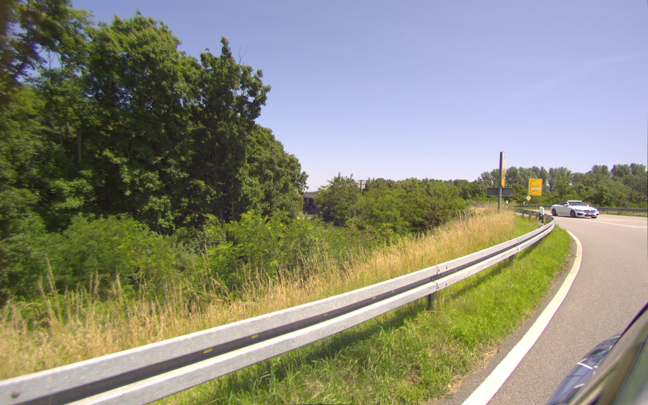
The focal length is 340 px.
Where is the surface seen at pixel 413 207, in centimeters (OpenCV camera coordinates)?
(696, 64, 2489)

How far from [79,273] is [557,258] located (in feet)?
79.4

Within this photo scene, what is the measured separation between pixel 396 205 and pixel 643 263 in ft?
55.7

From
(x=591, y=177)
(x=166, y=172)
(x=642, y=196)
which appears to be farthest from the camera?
(x=591, y=177)

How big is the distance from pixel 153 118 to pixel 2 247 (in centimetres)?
1267

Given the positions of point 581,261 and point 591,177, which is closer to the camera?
point 581,261

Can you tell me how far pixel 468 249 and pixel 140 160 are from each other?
25.4 metres

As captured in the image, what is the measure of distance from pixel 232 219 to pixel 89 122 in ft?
39.1

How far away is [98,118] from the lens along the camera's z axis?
22113 millimetres

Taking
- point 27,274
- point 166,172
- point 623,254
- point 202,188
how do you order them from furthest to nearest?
point 202,188 → point 166,172 → point 27,274 → point 623,254

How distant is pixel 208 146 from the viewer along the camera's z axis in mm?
28055

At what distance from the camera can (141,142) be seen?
24.5 metres

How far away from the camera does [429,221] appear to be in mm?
23284

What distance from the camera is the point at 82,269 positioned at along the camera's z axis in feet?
61.2

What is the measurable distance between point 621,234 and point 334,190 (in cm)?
4949

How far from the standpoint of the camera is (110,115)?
22170 millimetres

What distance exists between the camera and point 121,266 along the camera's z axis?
18.6 meters

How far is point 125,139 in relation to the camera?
77.7 feet

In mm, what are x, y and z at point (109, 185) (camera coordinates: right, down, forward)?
(-16005, -969, 25542)

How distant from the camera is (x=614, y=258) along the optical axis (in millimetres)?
8793

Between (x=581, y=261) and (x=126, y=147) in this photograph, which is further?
(x=126, y=147)

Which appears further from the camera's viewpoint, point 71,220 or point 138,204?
point 138,204

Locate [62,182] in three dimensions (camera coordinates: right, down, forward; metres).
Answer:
(-17.11, -1.05, 22.26)
